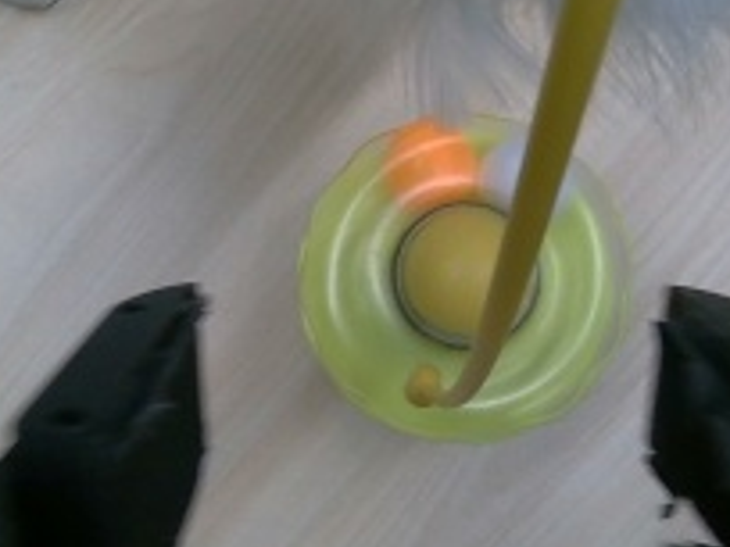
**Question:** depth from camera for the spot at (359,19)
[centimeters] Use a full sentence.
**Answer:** The z-distance from the camera to the spot at (359,19) is 26.0 cm.

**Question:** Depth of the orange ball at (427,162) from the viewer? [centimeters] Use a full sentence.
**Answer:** The orange ball at (427,162) sits 18.5 cm from the camera.

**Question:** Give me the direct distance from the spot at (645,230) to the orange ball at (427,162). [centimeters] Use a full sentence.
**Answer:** The distance of the spot at (645,230) from the orange ball at (427,162) is about 10.4 cm.

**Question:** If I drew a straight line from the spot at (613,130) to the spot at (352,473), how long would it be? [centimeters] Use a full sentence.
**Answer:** The spot at (352,473) lies at a distance from the spot at (613,130) of about 14.1 cm.

